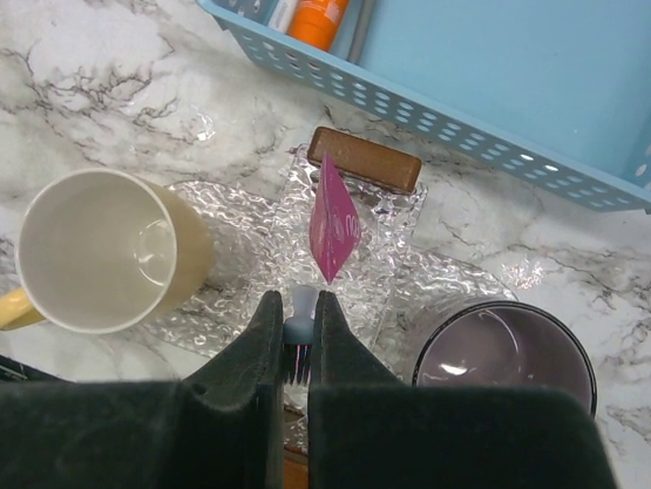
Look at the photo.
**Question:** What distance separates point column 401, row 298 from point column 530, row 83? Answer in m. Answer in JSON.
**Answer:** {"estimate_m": 0.170}

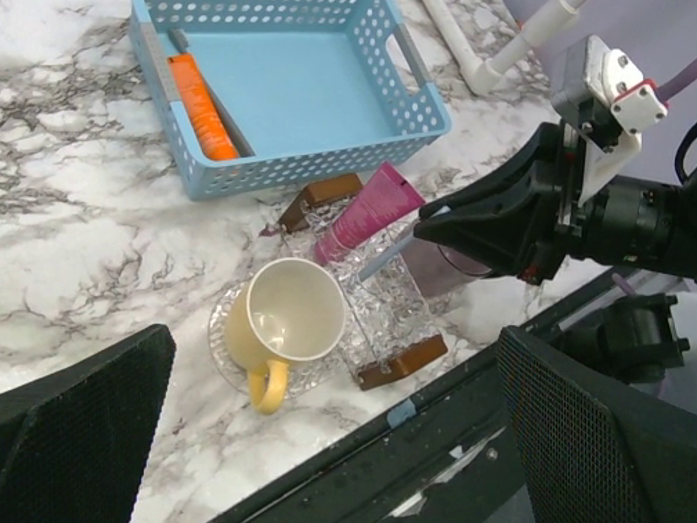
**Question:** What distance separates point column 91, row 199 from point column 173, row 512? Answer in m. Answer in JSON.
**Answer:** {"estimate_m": 0.269}

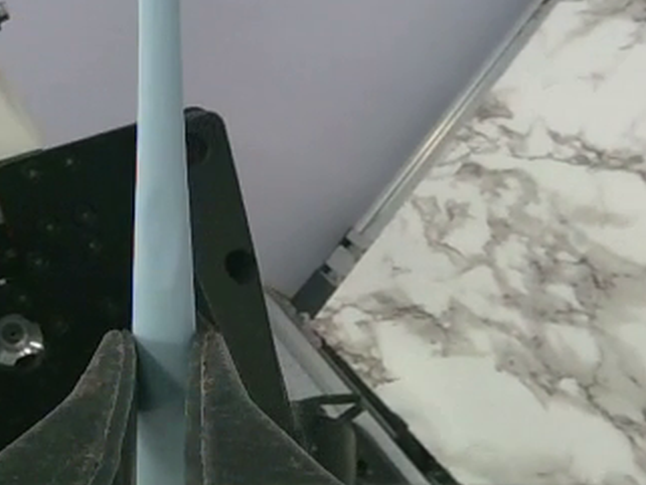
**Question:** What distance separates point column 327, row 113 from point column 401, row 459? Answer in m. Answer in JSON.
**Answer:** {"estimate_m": 0.301}

